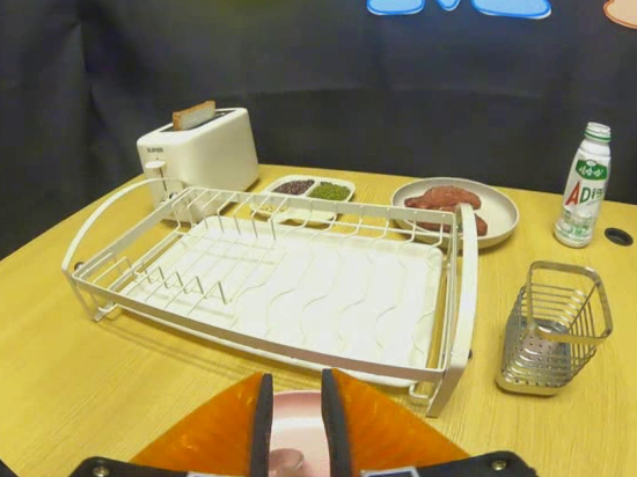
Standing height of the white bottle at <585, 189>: 20.6 cm.
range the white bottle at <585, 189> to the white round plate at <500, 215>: 15.6 cm.
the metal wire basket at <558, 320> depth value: 29.6 cm.
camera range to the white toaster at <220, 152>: 61.3 cm.
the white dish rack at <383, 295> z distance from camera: 39.6 cm.
